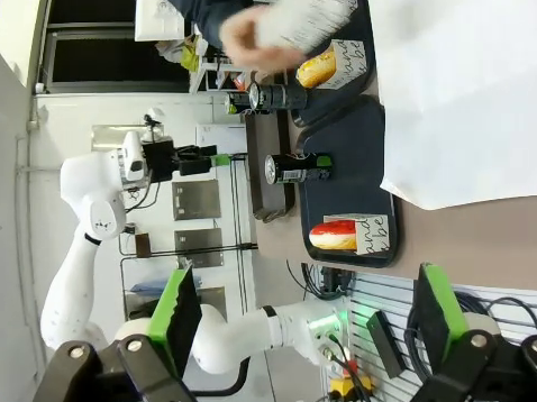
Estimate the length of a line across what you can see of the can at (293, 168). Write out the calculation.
Physical size ~ 11.1 cm
Endpoints: (265, 169), (331, 167)
Size in pixels = sqrt((331 - 265)**2 + (169 - 167)**2) = 66 px
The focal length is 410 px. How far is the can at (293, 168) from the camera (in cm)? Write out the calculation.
Depth = focal length * physical size / size in pixels = 410 * 11.1 / 66 = 69.0 cm
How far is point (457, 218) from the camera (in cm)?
42.0
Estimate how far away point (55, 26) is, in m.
3.535
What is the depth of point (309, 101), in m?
0.750
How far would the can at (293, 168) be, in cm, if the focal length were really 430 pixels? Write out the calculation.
Depth = focal length * physical size / size in pixels = 430 * 11.1 / 66 = 72.3 cm
